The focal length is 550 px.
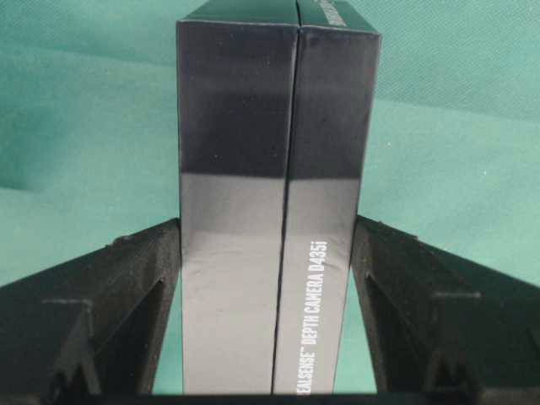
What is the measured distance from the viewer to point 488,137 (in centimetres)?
27.3

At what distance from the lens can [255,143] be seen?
13.7 cm

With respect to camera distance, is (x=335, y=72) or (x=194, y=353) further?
(x=194, y=353)

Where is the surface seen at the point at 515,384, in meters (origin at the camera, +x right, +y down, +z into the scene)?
(0.036, 0.025, 0.078)

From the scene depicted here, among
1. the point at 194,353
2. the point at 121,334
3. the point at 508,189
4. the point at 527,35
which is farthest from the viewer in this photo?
the point at 508,189

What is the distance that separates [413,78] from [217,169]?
0.161 m

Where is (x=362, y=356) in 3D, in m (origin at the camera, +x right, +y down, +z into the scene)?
(0.058, 0.089, 0.332)

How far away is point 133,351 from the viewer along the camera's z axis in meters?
0.123

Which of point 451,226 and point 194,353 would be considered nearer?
point 194,353

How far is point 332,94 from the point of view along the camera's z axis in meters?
0.133

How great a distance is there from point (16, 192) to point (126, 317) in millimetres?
231

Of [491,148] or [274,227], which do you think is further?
[491,148]

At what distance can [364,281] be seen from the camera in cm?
13.7

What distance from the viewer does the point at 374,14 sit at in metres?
0.256

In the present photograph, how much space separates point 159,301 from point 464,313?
0.242ft

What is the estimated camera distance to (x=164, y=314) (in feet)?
0.457

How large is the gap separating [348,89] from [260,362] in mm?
90

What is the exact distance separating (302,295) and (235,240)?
2.7 centimetres

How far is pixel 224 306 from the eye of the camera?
163 mm

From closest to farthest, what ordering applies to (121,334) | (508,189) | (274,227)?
1. (121,334)
2. (274,227)
3. (508,189)

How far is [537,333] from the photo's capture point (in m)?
0.081

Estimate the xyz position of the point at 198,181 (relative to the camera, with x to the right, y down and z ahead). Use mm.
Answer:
(-17, -7, 141)

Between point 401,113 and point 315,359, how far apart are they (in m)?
0.149
